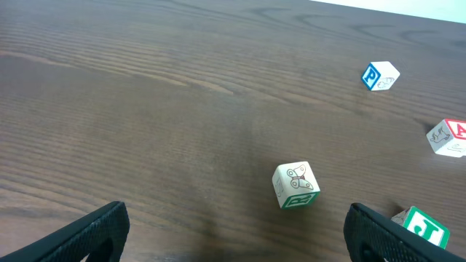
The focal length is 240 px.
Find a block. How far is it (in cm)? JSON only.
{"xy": [293, 179], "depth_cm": 20.4}
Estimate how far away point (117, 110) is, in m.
0.28
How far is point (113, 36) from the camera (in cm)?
37.3
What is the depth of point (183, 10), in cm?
44.6
